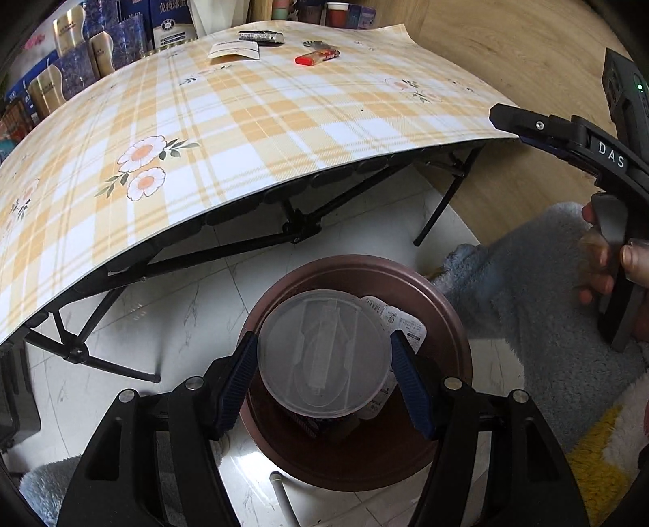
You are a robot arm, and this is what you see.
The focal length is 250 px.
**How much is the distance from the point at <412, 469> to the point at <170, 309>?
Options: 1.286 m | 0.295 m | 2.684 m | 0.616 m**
0.616 m

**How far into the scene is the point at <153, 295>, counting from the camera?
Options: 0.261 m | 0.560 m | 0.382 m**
0.560 m

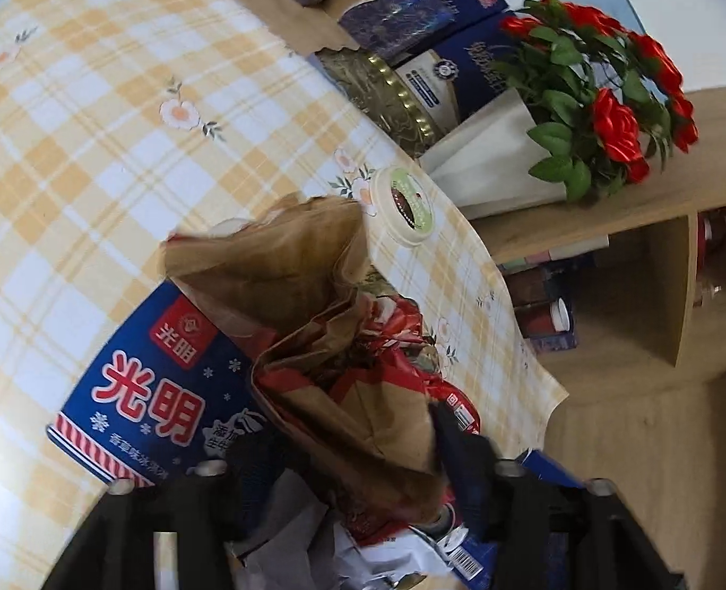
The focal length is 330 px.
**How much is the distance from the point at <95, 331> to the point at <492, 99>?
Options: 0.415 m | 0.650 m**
0.650 m

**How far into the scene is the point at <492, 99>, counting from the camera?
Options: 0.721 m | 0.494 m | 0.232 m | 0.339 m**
0.494 m

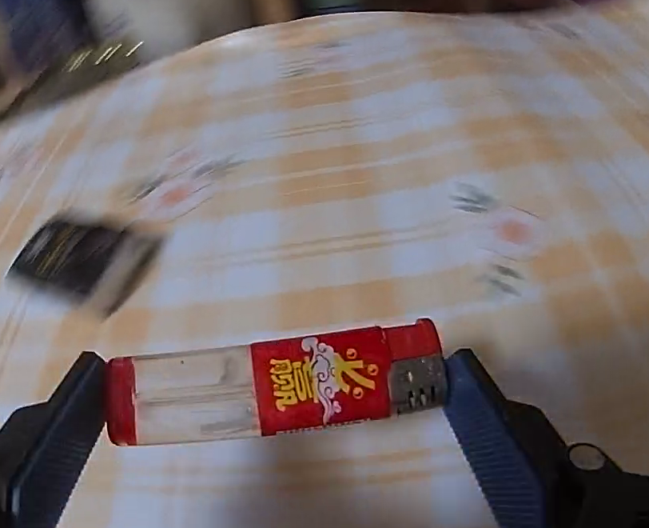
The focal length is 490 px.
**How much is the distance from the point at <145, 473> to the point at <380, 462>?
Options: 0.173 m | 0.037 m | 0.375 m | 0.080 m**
0.080 m

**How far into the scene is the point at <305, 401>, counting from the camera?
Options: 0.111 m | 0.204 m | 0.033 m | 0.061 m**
0.111 m

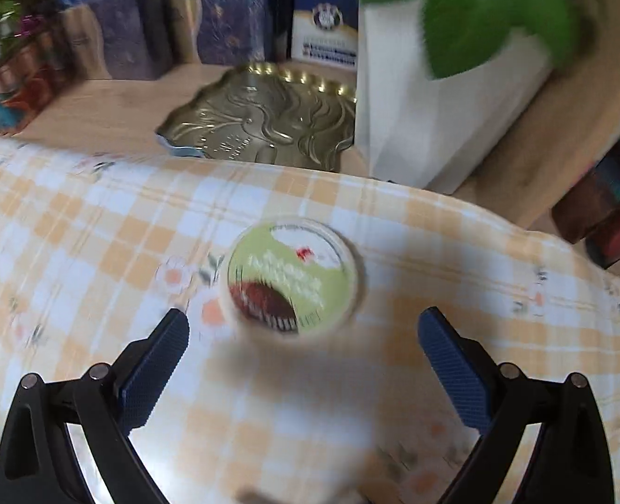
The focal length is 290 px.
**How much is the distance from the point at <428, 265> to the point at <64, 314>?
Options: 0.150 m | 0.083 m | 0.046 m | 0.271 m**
0.271 m

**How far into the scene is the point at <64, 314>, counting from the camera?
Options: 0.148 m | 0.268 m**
0.148 m

